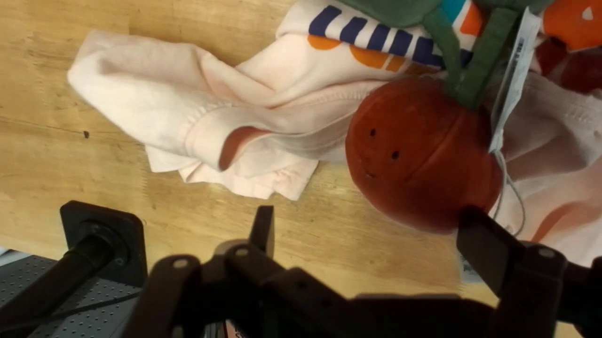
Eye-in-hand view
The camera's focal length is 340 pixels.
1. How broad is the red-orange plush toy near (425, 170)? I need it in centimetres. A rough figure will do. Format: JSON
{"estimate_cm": 7}
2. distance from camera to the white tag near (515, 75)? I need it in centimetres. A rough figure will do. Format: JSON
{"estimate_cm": 14}
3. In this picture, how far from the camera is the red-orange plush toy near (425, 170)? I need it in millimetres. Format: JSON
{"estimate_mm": 148}
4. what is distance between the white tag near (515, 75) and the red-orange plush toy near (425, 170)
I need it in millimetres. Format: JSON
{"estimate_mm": 52}
